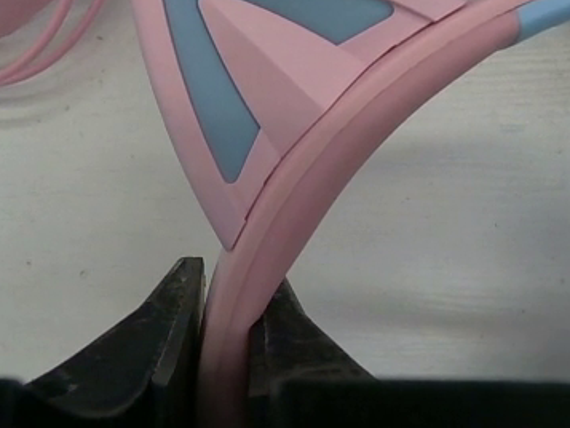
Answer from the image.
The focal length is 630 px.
camera range to the spot at pixel x=433, y=238 (millimetres): 320
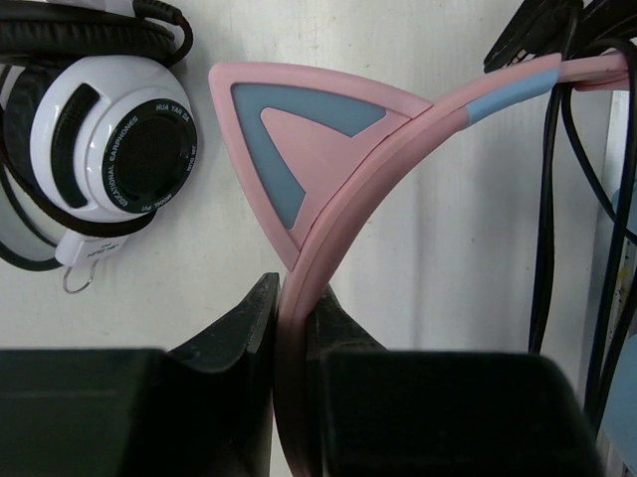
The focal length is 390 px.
camera range to the spot at pixel x=201, y=21 (millimetres): 246
